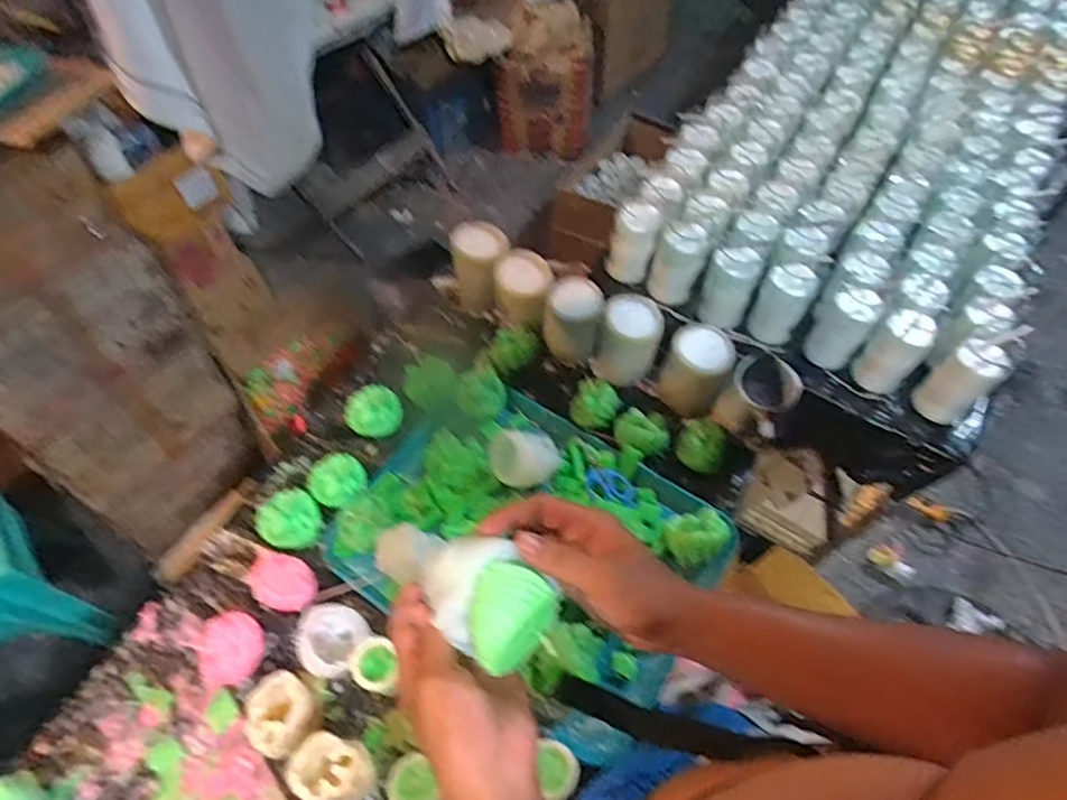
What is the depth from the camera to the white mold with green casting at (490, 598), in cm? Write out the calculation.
Edges: (434, 552), (537, 649)
True span parallel to the image plane ~ 9.4 cm
Apparent span = sqrt((537 - 434)**2 + (649 - 552)**2) = 141 px
Focal length ~ 620 px
Distance = focal length * true span / apparent span = 620 * 9.4 / 141 = 41.3 cm
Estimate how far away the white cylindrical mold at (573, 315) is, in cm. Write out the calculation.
Edges: (584, 277), (563, 363)
True span parallel to the image plane ~ 13.1 cm
Apparent span = sqrt((584 - 563)**2 + (363 - 277)**2) = 89 px
Distance = focal length * true span / apparent span = 620 * 13.1 / 89 = 91.3 cm
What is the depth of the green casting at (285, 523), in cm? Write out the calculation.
Edges: (254, 519), (324, 519)
True span parallel to the image plane ~ 8.7 cm
Apparent span = 324 - 254 = 70 px
Distance = focal length * true span / apparent span = 620 * 8.7 / 70 = 77.1 cm
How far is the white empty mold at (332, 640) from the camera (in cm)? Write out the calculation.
Edges: (294, 633), (372, 633)
True span parallel to the image plane ~ 8.9 cm
Apparent span = 372 - 294 = 78 px
Distance = focal length * true span / apparent span = 620 * 8.9 / 78 = 70.7 cm
